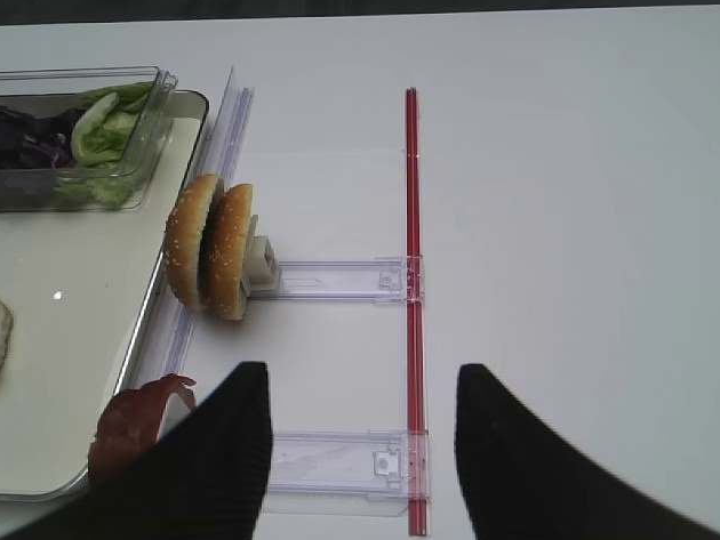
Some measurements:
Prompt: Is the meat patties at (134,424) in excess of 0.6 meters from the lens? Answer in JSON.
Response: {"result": false}

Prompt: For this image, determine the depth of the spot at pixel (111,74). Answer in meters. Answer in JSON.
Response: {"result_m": 0.506}

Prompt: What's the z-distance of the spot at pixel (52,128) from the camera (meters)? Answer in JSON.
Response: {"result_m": 0.512}

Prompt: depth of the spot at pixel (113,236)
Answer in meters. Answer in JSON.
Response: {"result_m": 0.451}

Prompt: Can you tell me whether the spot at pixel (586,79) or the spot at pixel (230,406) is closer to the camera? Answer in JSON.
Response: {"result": "spot at pixel (230,406)"}

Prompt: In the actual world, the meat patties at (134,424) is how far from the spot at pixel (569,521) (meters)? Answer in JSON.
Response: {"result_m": 0.275}

